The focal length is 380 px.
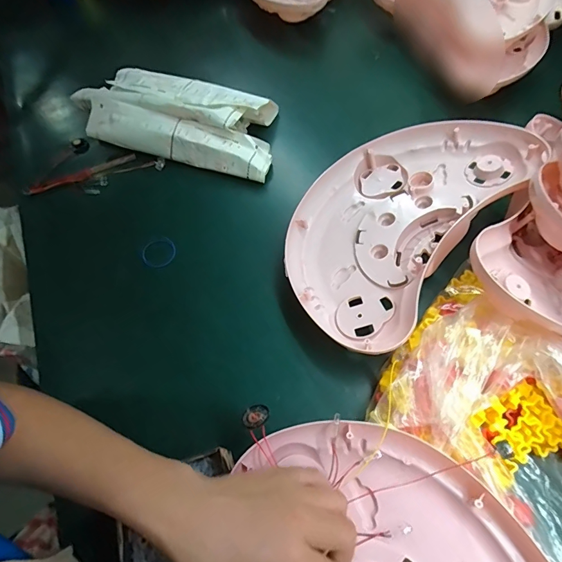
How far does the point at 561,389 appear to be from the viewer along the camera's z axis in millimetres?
364

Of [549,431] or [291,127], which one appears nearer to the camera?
[549,431]

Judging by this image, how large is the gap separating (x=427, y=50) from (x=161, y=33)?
0.58m

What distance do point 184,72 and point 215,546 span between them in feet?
2.89

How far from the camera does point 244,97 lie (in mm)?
606

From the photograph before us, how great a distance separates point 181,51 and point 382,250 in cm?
69.7

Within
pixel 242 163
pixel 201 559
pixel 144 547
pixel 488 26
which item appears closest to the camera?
pixel 201 559

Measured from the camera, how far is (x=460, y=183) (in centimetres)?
48.3

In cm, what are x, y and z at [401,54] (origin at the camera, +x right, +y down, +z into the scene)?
(22.5, -42.3, 70.0)

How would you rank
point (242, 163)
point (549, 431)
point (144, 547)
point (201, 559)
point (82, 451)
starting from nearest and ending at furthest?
point (201, 559) → point (82, 451) → point (144, 547) → point (549, 431) → point (242, 163)

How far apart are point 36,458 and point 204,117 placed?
475mm

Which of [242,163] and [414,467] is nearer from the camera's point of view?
[414,467]

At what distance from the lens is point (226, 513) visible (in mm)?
262

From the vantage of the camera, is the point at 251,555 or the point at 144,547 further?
the point at 144,547

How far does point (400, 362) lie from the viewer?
0.38 m

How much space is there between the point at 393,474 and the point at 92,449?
25.6cm

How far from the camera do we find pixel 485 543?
1.009 feet

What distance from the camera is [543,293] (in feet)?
1.34

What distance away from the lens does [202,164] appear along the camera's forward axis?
0.55m

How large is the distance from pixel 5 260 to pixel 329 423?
63.7 centimetres

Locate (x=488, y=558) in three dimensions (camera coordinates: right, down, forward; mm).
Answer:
(168, 225, 305)

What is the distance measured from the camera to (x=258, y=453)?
1.098 ft

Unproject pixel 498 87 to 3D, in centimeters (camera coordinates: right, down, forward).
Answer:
(34.7, -31.0, 60.0)
